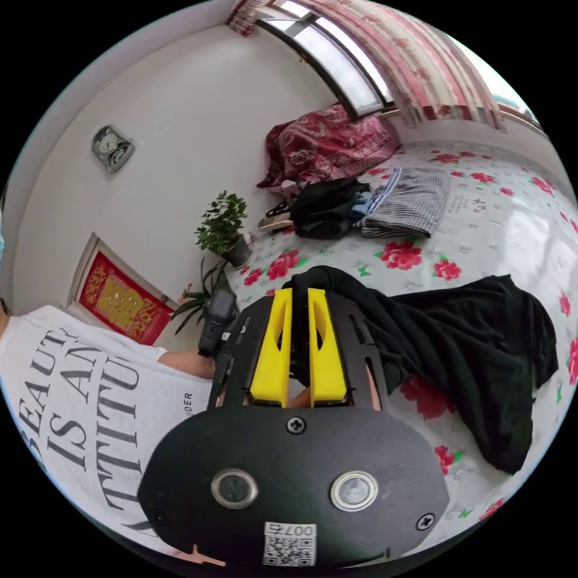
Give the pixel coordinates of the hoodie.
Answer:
(457, 337)

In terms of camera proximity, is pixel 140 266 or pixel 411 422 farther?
pixel 140 266

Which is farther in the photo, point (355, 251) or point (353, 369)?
point (355, 251)

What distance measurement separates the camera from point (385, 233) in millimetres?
552

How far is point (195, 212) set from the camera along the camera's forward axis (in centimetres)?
119.5

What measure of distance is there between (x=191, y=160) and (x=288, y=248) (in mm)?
1188

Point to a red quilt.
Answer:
(328, 144)

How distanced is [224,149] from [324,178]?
0.91 metres

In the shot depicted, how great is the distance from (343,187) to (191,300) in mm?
1389

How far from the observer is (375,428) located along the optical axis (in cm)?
4.1

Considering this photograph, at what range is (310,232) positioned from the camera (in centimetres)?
81.3

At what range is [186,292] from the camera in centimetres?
129.8

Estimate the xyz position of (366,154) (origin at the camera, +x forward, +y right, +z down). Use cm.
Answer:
(98.7, 62.2, -113.3)

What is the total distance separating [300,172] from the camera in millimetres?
1068

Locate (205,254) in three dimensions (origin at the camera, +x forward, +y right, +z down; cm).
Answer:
(133.9, -73.5, -36.2)

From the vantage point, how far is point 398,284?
17.03 inches

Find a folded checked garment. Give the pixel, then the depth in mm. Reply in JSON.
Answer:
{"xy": [409, 201], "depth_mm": 498}

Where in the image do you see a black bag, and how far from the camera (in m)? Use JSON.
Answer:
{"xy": [325, 208], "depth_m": 0.676}

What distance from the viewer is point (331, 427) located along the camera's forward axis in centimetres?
4.3

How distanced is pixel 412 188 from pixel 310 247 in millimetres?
575

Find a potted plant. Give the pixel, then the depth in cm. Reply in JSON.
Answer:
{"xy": [226, 229], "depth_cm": 98.9}

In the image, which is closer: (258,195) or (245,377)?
(245,377)
